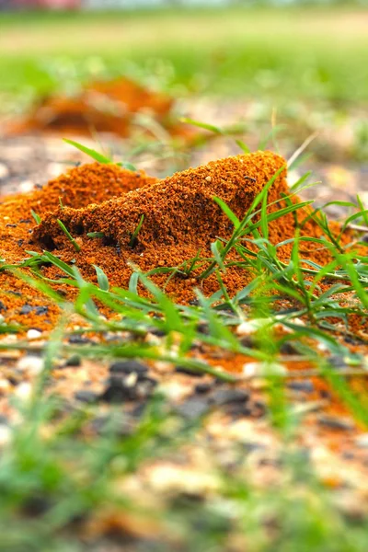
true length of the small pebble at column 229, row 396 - 1.2 centimetres
